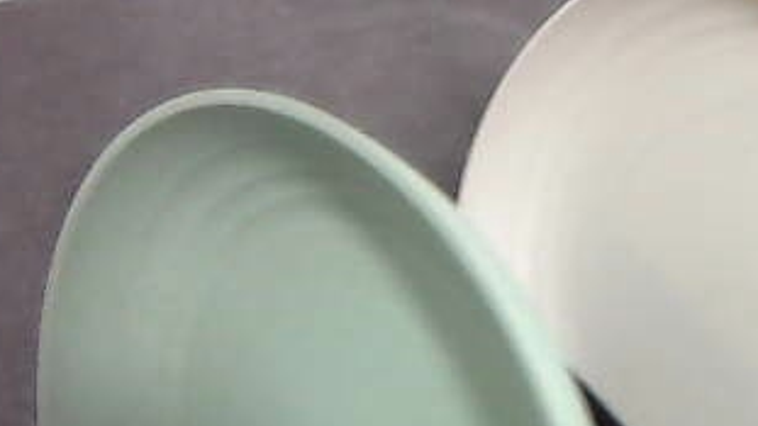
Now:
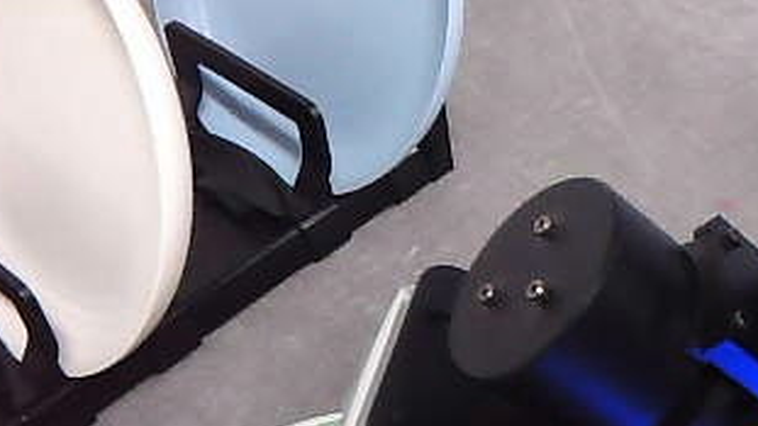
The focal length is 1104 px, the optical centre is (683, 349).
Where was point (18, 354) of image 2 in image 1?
out of view
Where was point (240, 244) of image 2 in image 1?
out of view
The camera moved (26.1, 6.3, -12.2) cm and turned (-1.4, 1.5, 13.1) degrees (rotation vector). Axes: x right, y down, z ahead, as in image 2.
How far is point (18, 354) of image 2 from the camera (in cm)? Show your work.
Same point in image 1: out of view, so can't triangulate
Depth by eye: about 49.1 cm
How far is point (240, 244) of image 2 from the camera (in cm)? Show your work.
Same point in image 1: out of view, so can't triangulate
Depth by eye: about 54.3 cm
